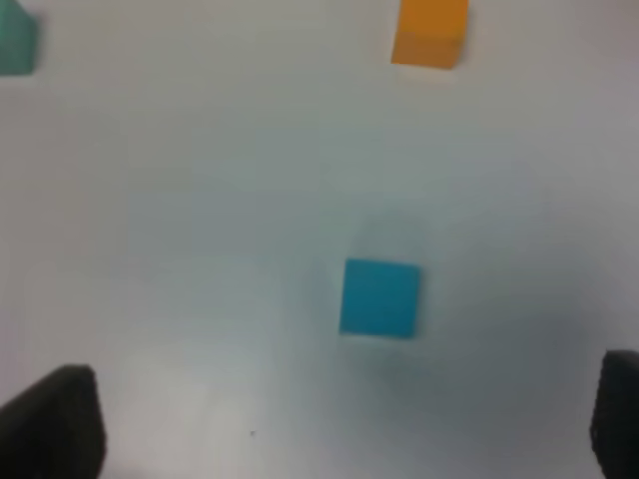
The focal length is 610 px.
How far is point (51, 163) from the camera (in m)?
0.398
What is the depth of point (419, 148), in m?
0.399
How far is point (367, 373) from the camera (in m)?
0.362
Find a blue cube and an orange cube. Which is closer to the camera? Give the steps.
Blue cube: pixel (379, 297), depth ≈ 33.4 cm
Orange cube: pixel (429, 33), depth ≈ 37.5 cm
Comparison: 33.4 < 37.5
Answer: blue cube
